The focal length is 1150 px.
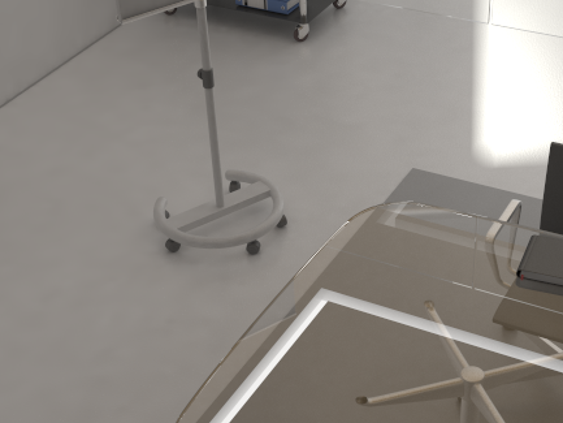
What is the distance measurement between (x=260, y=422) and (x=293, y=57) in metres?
3.49

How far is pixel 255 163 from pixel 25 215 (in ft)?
3.44

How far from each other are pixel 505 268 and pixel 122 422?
144cm

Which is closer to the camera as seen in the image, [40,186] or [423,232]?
[423,232]

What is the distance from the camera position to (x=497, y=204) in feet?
16.0

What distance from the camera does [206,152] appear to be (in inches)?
211

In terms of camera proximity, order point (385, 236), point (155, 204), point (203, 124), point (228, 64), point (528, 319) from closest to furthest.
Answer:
point (528, 319) → point (385, 236) → point (155, 204) → point (203, 124) → point (228, 64)

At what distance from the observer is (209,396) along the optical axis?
296cm

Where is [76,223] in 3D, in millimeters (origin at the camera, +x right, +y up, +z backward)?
(-876, -51, -4931)

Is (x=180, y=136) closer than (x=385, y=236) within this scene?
No

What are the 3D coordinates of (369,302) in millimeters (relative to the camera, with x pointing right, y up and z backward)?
(249, -257, -3240)

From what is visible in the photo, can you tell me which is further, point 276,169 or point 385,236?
point 276,169

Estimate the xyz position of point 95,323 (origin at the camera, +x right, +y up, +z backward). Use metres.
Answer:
(-0.70, -0.42, -4.37)

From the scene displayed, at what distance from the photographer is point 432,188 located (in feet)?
16.4

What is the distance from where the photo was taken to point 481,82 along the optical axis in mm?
5777

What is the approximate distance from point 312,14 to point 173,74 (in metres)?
0.83

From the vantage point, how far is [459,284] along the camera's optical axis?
3.29 meters

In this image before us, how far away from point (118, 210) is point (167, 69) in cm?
130

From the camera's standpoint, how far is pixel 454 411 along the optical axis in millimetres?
2865

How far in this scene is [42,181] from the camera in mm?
5216

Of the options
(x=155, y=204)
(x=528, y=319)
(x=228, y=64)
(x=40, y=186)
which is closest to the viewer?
(x=528, y=319)

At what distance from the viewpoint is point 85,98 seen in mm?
5847

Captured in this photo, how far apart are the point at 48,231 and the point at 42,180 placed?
0.41 m
